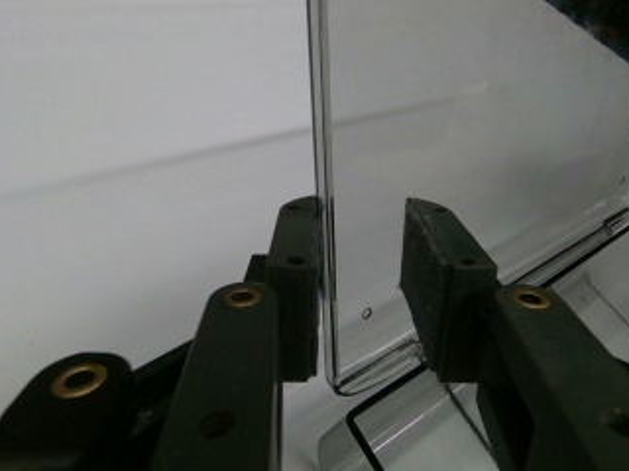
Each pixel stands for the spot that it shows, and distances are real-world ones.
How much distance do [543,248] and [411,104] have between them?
11.3cm

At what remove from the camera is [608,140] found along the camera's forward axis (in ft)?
0.603

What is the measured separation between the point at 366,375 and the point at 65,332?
10.4cm

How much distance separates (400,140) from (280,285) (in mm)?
50

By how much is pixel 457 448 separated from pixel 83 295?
0.147 meters

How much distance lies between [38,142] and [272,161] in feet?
0.337

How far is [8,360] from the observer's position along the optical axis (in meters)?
0.139

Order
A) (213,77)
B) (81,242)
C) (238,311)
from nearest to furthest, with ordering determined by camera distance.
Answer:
(238,311)
(81,242)
(213,77)

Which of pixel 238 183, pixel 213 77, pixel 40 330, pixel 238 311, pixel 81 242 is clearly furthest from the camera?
pixel 213 77

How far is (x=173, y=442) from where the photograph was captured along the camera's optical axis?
1.87 inches

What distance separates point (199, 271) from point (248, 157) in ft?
0.230

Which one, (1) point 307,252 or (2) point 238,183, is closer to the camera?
(1) point 307,252

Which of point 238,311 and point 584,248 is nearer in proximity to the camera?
point 238,311

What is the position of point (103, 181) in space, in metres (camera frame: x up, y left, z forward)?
(0.023, 0.090, 0.186)

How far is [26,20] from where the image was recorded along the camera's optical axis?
23.4cm

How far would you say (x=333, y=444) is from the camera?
12.2 cm

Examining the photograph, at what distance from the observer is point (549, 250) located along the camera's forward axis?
18.0 centimetres

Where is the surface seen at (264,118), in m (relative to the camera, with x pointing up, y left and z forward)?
(0.064, 0.027, 0.237)

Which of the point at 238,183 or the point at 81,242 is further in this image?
the point at 238,183

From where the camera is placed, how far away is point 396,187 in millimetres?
111

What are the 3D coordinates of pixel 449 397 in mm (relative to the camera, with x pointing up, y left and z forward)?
(-64, -53, 165)

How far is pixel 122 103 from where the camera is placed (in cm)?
21.6

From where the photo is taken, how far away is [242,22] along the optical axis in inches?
11.32
